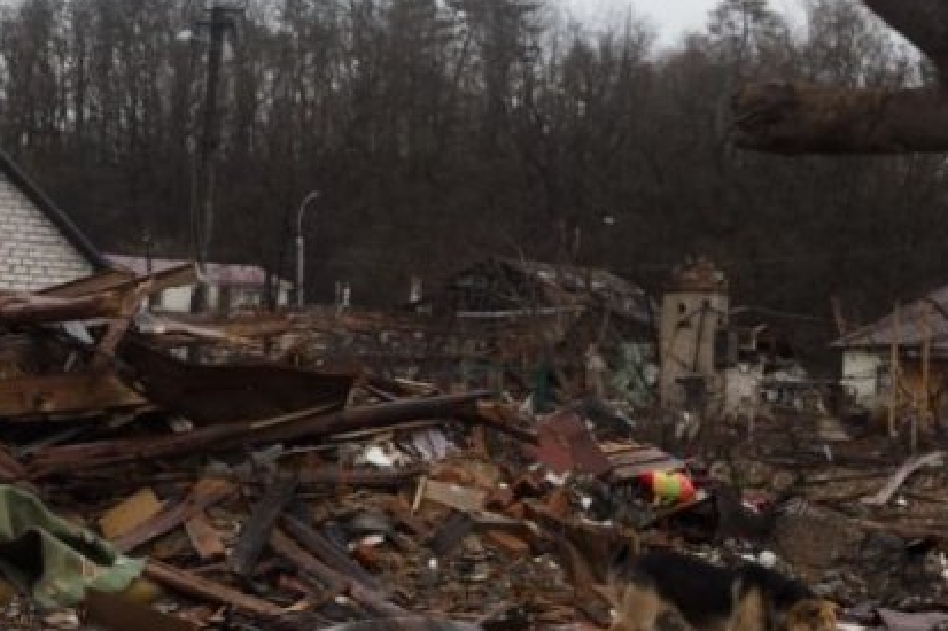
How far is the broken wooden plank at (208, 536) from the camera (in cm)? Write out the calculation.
Endpoints: (192, 516), (220, 559)
Physical span ~ 31.7 cm
Apparent span = sqrt((220 - 192)**2 + (559 - 516)**2) = 51 px
Focal length ~ 2000 px
Distance from the camera = focal length * physical span / apparent span = 2000 * 31.7 / 51 = 1243.1 cm
